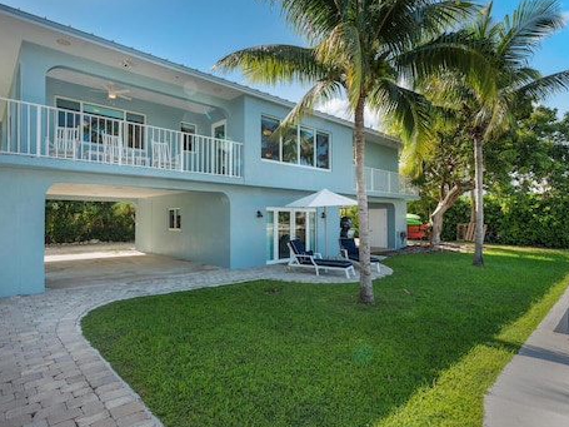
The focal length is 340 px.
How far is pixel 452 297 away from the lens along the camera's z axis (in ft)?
26.9

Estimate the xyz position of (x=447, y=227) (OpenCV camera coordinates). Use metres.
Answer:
(12.12, 1.07, 25.82)

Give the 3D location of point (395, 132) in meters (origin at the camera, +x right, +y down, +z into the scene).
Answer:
(3.10, -2.26, 9.69)

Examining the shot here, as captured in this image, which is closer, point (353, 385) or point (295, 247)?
point (353, 385)

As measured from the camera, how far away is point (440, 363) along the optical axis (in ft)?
14.9

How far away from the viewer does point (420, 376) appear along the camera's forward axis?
414 cm

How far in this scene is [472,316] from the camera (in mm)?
6724

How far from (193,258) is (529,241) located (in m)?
19.9

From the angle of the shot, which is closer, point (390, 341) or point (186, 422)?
point (186, 422)

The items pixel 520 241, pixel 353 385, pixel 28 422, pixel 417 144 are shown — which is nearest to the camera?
pixel 28 422

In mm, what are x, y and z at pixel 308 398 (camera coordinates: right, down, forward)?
(247, 1978, 3570)

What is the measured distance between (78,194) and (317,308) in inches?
503

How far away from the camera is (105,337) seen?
5.32 meters

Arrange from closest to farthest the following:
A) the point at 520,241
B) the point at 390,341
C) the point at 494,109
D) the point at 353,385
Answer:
the point at 353,385 < the point at 390,341 < the point at 494,109 < the point at 520,241

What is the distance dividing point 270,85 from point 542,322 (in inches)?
308

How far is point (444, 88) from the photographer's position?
10831mm

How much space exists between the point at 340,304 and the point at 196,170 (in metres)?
6.78

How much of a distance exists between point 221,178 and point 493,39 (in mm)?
10239

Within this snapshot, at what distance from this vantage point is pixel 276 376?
4064 millimetres

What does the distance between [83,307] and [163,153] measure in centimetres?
543

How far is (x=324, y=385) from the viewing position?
3.87 meters

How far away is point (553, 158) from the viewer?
18.2 meters
